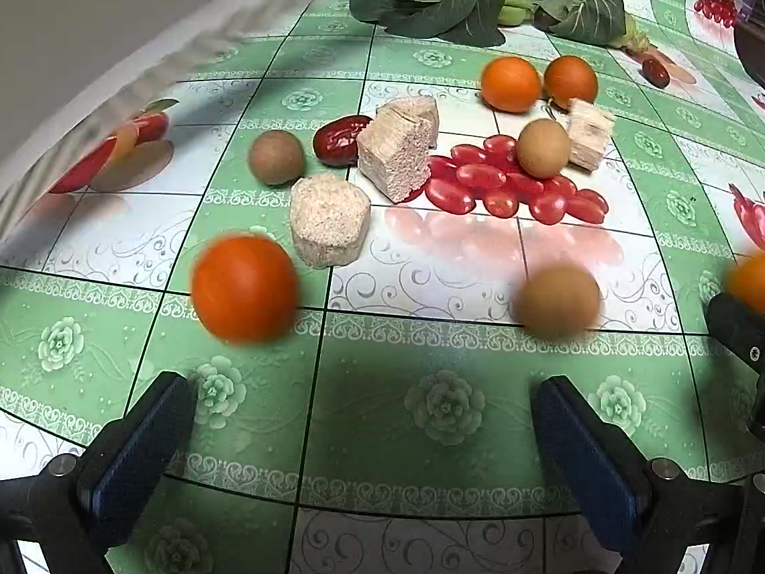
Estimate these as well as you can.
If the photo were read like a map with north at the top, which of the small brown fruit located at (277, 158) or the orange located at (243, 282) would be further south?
the orange
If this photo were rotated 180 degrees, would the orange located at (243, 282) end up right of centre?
yes
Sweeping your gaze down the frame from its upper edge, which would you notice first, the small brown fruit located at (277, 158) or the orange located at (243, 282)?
the small brown fruit
